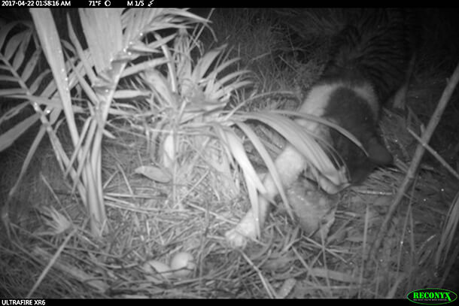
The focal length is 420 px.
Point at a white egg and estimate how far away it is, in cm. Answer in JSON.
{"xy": [157, 268], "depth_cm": 65.6}
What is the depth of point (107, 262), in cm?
66.9
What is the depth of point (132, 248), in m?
0.684
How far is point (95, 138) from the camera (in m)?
0.678
